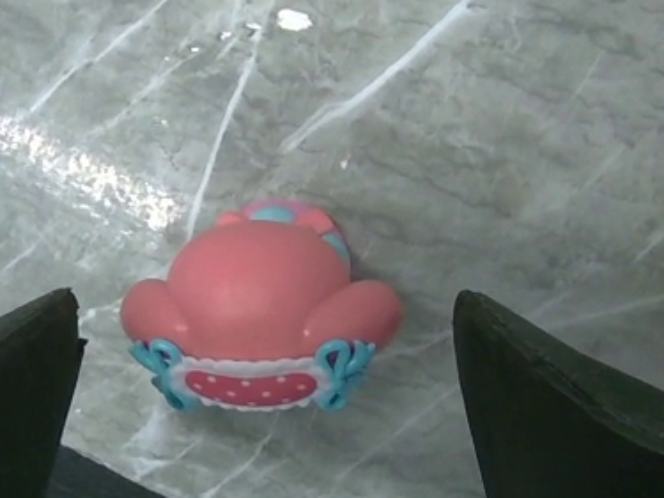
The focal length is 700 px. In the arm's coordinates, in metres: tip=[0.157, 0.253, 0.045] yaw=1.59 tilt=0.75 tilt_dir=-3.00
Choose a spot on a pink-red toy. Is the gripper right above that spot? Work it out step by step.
Pink-red toy: pixel (259, 323)
Spot straight below the gripper: (265, 309)
Gap right in the image: about 0.002 m
Gap up in the image: about 0.002 m
Image right, in the arm's axes = (cos(yaw), sin(yaw)) = (cos(1.59), sin(1.59)) = (-0.019, 1.000)
Image up, in the arm's axes = (-sin(yaw), cos(yaw)) = (-1.000, -0.019)
Move = gap right * image right + gap up * image up = 0.002 * (-0.019, 1.000) + 0.002 * (-1.000, -0.019) = (-0.002, 0.002) m
Goal = tip + move = (0.157, 0.253) + (-0.002, 0.002) = (0.155, 0.255) m
Length of the move = sqrt((-0.002)^2 + 0.002^2) = 0.003 m
Lined up (within 0.02 m)? 0.003 < 0.02, so yes
